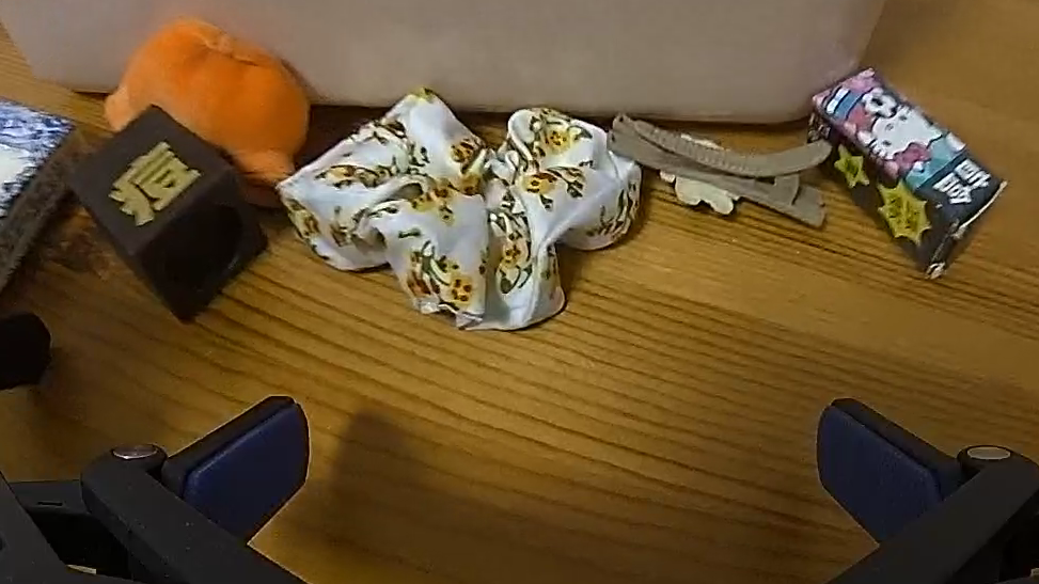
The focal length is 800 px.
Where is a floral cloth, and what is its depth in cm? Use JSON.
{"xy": [469, 220], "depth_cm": 17.3}
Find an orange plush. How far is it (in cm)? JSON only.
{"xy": [219, 85], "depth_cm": 18.4}
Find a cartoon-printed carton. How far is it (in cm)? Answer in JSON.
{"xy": [896, 158], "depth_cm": 18.4}
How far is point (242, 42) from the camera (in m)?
0.188
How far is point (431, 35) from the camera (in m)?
0.188
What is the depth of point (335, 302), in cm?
18.9
